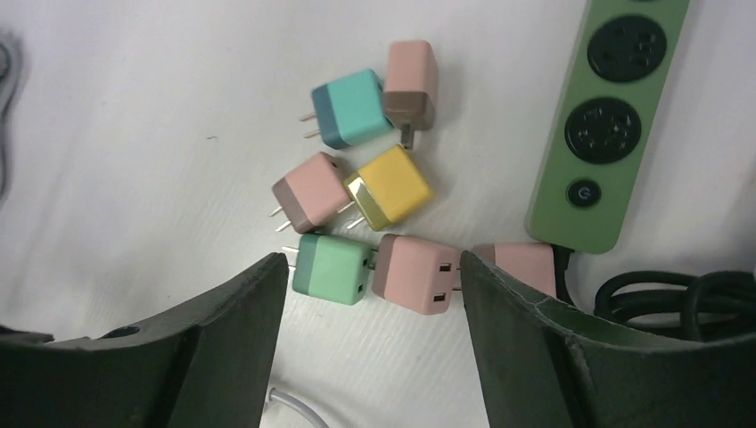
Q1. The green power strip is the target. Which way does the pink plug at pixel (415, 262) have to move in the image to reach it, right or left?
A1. right

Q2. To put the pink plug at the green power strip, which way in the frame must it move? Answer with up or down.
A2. up

